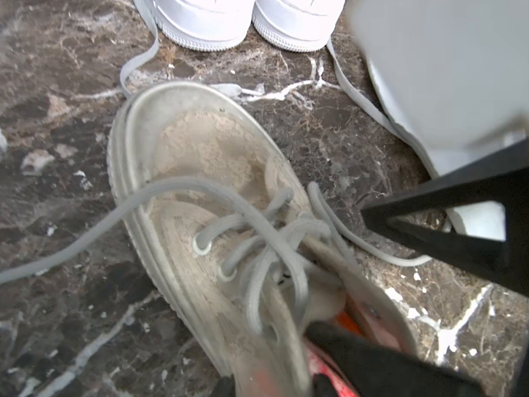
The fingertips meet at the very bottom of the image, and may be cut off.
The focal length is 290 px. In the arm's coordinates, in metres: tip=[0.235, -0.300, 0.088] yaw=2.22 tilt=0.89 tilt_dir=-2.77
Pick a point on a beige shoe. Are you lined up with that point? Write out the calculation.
Beige shoe: at (180, 231)
Going straight down, the gripper lands at: (268, 387)
Offset right in the picture ≈ -0.033 m
Offset up in the picture ≈ 0.054 m
Picture right, in the arm's axes = (cos(yaw), sin(yaw)) = (cos(2.22), sin(2.22)) = (-0.605, 0.797)
Picture up, in the arm's axes = (-sin(yaw), cos(yaw)) = (-0.797, -0.605)
Move = offset right × picture right + offset up × picture up = -0.033 × (-0.605, 0.797) + 0.054 × (-0.797, -0.605) = (-0.023, -0.059) m
Target = tip + move = (0.235, -0.300) + (-0.023, -0.059) = (0.212, -0.359) m
Distance to move = √((-0.023)² + (-0.059)²) = 0.063 m
Lined up (within 0.02 m)? 0.063 ≥ 0.02, so no
